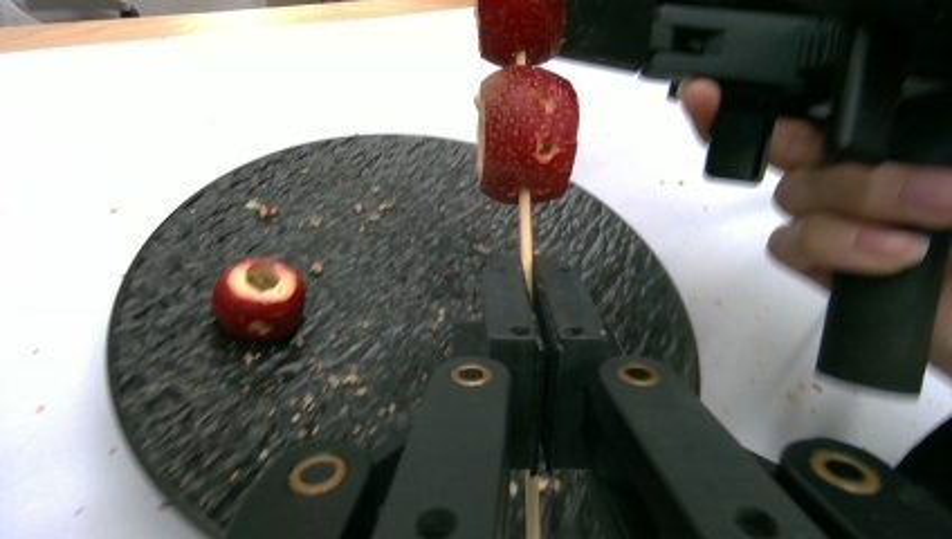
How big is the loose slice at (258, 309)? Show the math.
Real size ≈ 2.8 cm
Edge pixels: (258, 259), (258, 340)
Size in pixels = 340 - 259 = 81 px
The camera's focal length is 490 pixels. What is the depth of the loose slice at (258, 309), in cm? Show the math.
Distance = focal length × real size / size in pixels = 490 × 2.8 / 81 = 16.9 cm
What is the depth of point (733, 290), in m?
0.250
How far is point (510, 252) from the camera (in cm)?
22.8
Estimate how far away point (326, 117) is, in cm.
30.0
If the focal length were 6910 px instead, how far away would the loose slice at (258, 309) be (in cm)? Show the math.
Distance = focal length × real size / size in pixels = 6910 × 2.8 / 81 = 238.9 cm
